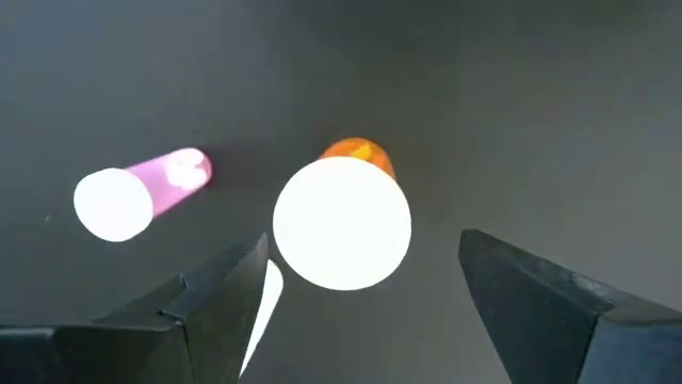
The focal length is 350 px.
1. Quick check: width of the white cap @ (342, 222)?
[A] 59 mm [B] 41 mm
[B]
